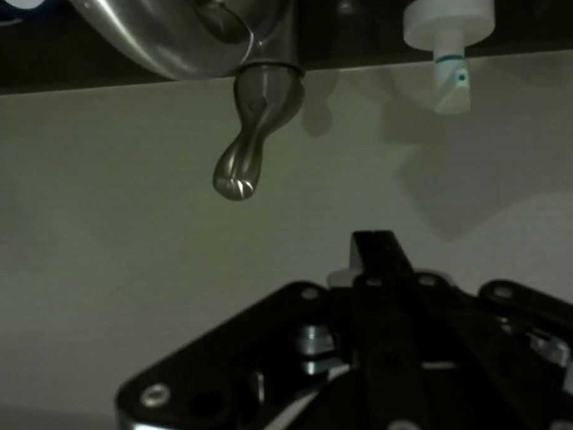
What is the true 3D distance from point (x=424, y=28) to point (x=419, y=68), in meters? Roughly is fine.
0.09
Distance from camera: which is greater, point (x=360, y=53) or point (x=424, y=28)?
point (x=360, y=53)
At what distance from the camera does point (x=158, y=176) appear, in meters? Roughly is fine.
0.44
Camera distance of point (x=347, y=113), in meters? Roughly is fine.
0.41
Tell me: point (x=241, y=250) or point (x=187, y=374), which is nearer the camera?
point (x=187, y=374)
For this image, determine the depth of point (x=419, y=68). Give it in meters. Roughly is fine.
0.39
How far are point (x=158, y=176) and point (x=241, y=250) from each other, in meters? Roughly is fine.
0.11
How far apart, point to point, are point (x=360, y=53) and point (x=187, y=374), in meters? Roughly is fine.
0.35
